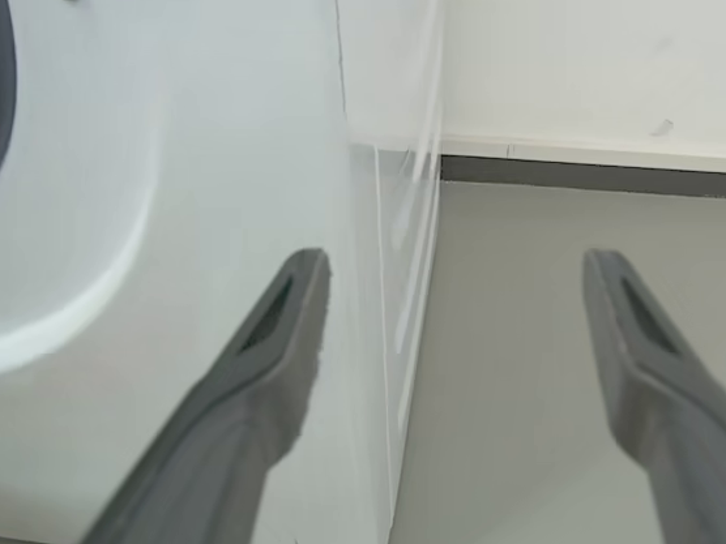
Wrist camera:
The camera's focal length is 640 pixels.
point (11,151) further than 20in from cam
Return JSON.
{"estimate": false}

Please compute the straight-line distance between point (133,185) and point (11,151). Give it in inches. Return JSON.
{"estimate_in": 2.5}

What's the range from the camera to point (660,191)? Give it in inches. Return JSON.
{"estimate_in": 34.6}

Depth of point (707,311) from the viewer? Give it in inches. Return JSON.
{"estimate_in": 28.4}

